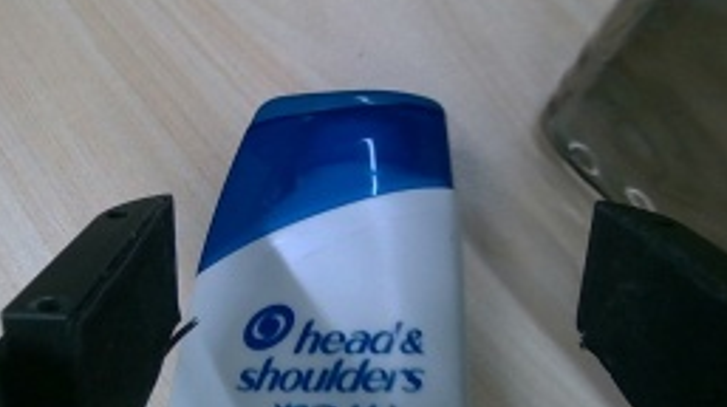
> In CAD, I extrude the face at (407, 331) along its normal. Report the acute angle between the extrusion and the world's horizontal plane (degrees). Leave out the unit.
80
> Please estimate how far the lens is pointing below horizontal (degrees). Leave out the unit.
75
